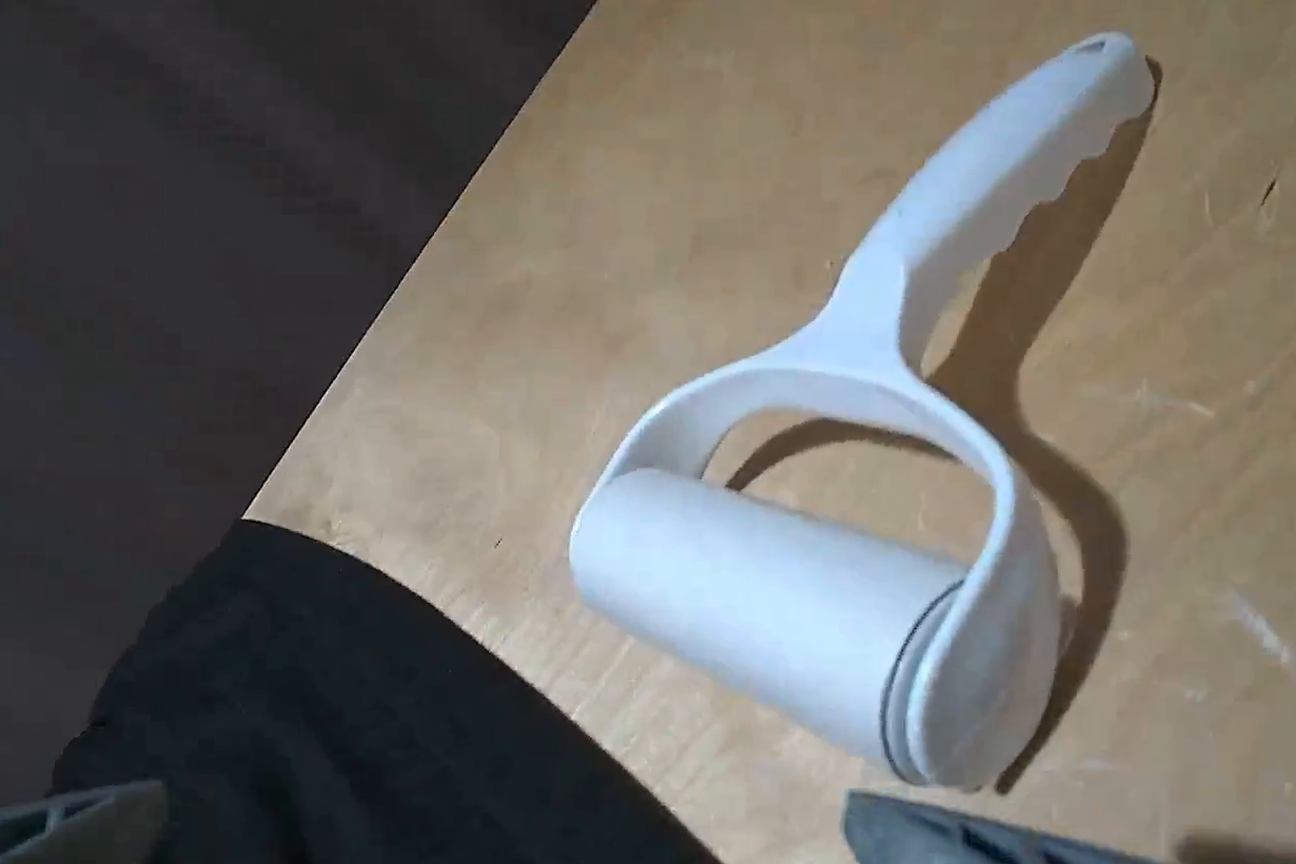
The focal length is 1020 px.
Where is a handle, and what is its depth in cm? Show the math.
Pixel: (1047, 122)
Edges: (945, 142), (1026, 214)
Span in pixels = √((1026 - 945)² + (214 - 142)²) = 108 px
Physical span ≈ 2.5 cm
Distance = focal length × physical span / span in pixels = 1020 × 2.5 / 108 = 23.6 cm
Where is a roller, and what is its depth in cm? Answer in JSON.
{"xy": [916, 660], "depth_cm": 17.3}
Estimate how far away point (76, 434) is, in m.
1.131
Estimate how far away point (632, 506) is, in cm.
24.9
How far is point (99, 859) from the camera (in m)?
0.095
